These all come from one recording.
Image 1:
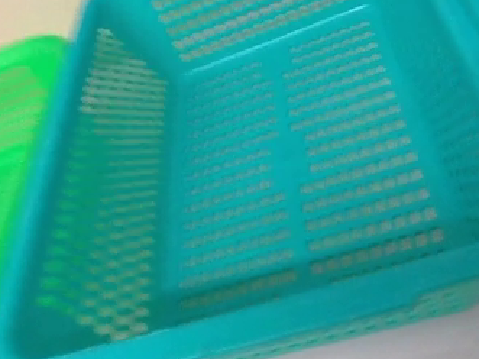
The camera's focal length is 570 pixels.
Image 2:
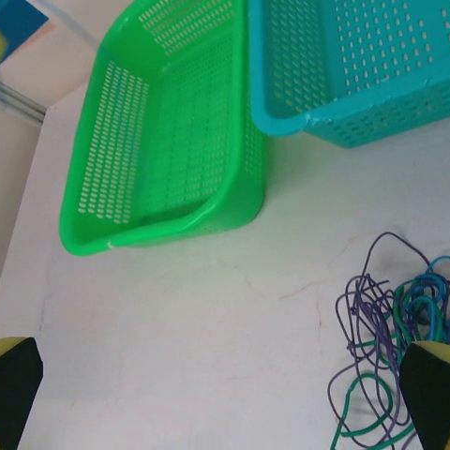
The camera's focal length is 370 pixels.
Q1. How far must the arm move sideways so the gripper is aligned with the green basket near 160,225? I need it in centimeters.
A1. left: 5.2 centimetres

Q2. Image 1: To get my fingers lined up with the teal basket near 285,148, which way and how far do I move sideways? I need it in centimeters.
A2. right: 1.9 centimetres

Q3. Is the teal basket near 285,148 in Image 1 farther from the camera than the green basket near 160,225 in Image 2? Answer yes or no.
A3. yes

